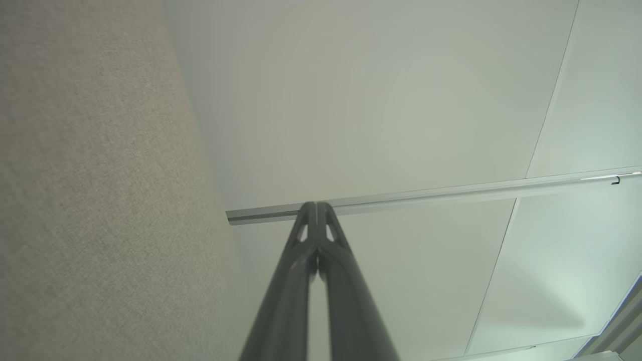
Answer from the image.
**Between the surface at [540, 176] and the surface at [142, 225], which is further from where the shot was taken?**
The surface at [540, 176]

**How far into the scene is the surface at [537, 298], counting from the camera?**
Roughly 109.6 cm

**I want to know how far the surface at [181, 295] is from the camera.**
Roughly 25.7 cm

